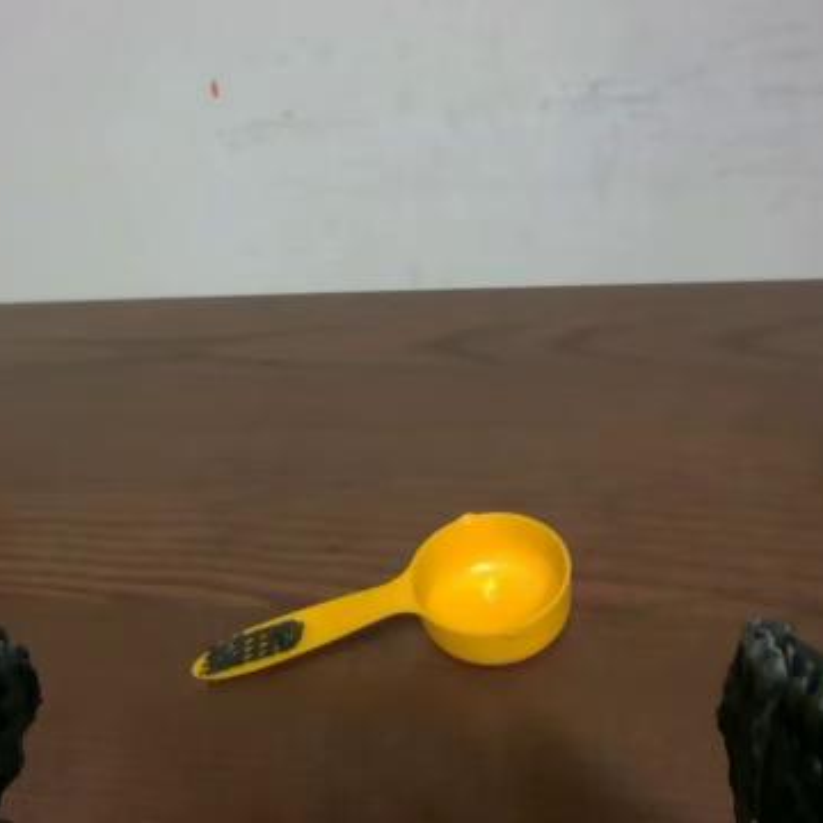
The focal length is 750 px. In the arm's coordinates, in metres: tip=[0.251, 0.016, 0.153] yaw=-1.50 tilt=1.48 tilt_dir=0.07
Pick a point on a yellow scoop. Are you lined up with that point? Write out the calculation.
Yellow scoop: at (483, 584)
Going straight down, the gripper lands: below the image
Gap right in the image ≈ 0.031 m
Gap up in the image ≈ 0.175 m
Image right, in the arm's axes = (cos(yaw), sin(yaw)) = (cos(-1.50), sin(-1.50)) = (0.071, -0.997)
Image up, in the arm's axes = (-sin(yaw), cos(yaw)) = (0.997, 0.071)
Move = gap right × image right + gap up × image up = 0.031 × (0.071, -0.997) + 0.175 × (0.997, 0.071) = (0.177, -0.018) m
Target = tip + move = (0.251, 0.016) + (0.177, -0.018) = (0.428, -0.002) m
Length of the move = √(0.177² + (-0.018)²) = 0.178 m
Lined up (within 0.02 m)? 0.178 ≥ 0.02, so no
